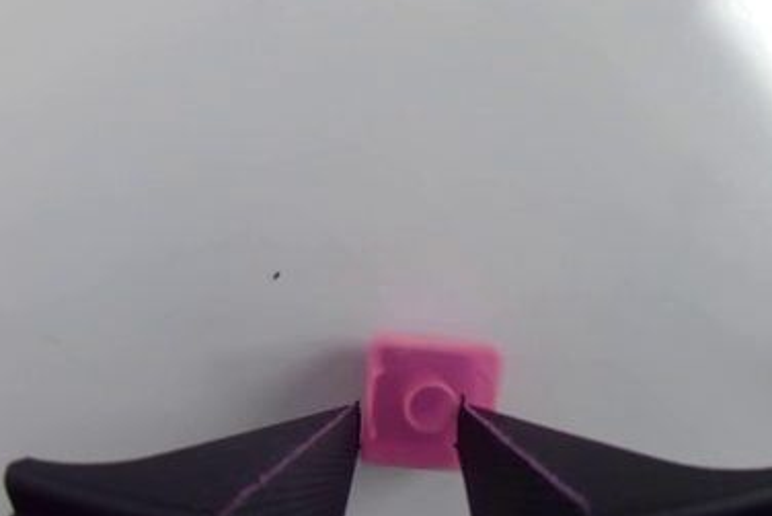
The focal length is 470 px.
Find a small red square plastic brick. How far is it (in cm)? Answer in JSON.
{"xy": [430, 371], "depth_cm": 10.9}
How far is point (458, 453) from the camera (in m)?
0.106
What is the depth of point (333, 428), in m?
0.090
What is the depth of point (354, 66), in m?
0.127
